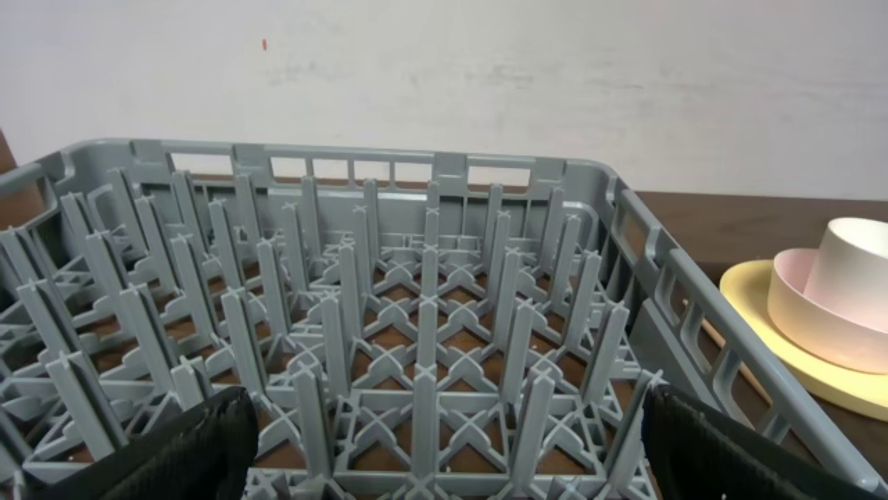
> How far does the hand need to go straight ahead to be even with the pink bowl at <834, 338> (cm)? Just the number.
19.8
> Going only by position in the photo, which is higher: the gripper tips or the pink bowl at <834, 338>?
the pink bowl at <834, 338>
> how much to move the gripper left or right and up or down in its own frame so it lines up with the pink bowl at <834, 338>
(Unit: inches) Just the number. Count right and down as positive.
+11.3, +5.1
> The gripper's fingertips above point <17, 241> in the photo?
no
